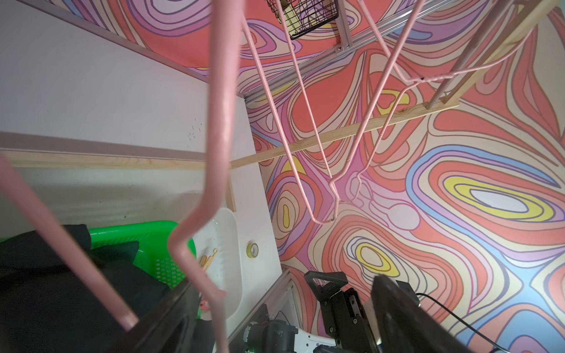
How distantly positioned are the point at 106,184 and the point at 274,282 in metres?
0.611

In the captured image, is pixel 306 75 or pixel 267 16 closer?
pixel 267 16

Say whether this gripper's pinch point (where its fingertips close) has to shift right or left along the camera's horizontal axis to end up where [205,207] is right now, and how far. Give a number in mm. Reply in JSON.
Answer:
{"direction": "left", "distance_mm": 25}

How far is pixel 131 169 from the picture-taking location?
1.331 ft

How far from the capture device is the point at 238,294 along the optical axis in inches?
20.18

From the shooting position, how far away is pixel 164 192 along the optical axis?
1.505ft

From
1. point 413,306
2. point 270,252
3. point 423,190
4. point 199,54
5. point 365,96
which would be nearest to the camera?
point 413,306

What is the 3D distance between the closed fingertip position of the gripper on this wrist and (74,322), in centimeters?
25.9

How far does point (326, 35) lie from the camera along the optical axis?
2.123ft

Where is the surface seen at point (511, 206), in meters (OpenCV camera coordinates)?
(0.626, 0.086, 0.541)

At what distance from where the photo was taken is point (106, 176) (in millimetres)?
366

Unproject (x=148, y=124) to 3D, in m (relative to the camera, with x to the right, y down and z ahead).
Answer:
(-0.314, -0.108, 0.458)

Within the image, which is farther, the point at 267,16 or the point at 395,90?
the point at 395,90

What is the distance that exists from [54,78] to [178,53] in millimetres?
294

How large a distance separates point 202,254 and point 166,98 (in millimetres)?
389

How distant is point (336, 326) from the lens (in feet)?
1.060

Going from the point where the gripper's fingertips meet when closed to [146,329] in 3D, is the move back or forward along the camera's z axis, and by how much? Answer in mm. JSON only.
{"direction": "back", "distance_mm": 32}

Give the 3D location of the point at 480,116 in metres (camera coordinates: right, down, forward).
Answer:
(0.560, -0.154, 0.562)

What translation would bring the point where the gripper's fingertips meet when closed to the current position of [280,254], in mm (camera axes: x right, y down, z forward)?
(-13, 285, 786)

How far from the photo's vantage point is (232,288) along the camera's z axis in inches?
20.58

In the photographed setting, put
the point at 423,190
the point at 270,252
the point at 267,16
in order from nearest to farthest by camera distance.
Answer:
1. the point at 267,16
2. the point at 423,190
3. the point at 270,252

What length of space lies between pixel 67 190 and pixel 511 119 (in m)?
1.002

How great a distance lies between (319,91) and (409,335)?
0.796m

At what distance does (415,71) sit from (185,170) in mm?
751

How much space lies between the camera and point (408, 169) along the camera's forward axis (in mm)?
645

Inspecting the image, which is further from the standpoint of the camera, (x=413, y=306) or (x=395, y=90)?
(x=395, y=90)

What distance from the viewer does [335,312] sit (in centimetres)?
33.8
